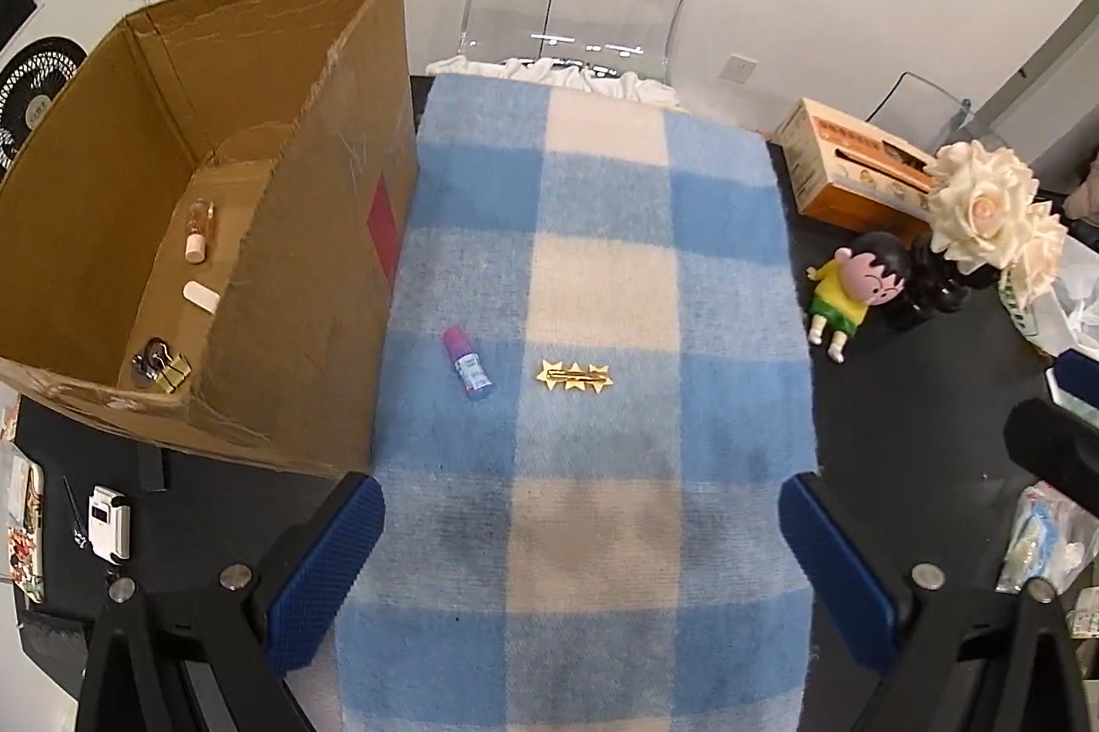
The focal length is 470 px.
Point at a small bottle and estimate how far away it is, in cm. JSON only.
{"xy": [465, 362], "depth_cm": 34.3}
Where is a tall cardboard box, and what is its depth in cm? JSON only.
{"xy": [264, 98], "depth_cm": 31.1}
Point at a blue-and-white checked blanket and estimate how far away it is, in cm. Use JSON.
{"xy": [572, 633], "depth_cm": 30.3}
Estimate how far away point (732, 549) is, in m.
0.34
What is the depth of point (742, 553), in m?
0.35
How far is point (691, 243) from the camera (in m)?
0.44
